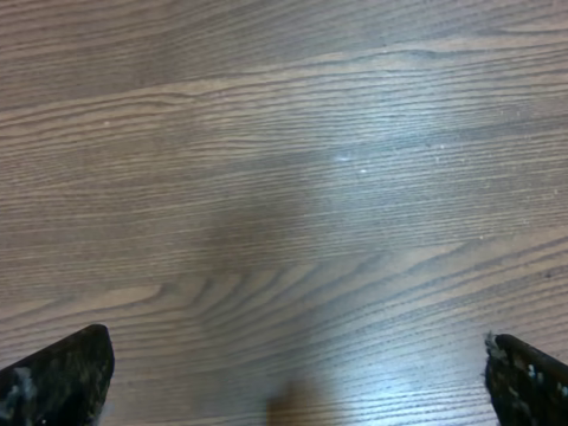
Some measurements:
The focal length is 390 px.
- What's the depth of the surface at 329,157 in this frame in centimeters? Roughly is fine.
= 31
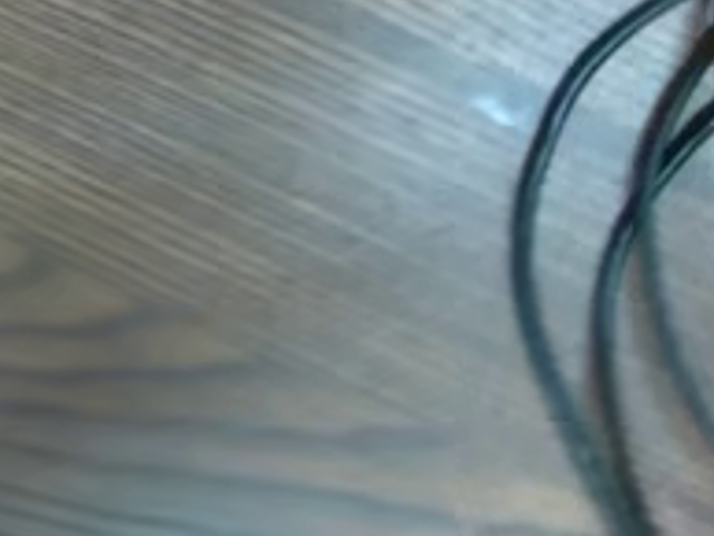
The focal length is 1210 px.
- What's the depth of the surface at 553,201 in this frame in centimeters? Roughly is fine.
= 31
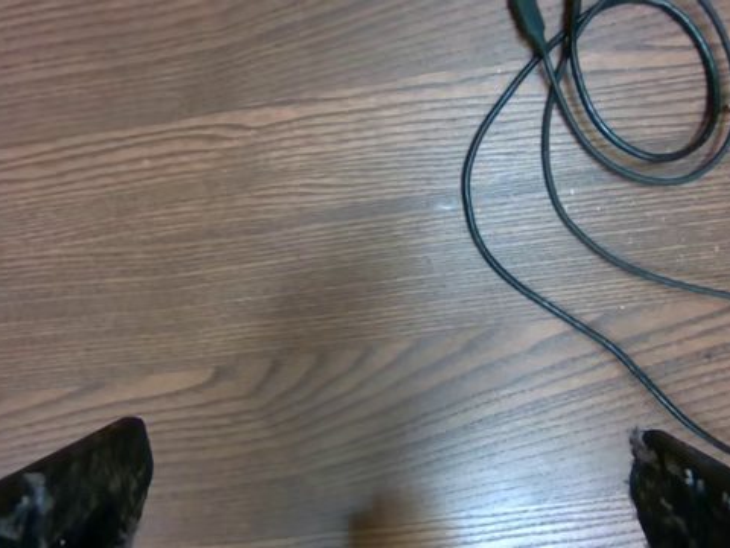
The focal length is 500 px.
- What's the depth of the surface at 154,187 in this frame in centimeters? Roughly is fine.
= 33
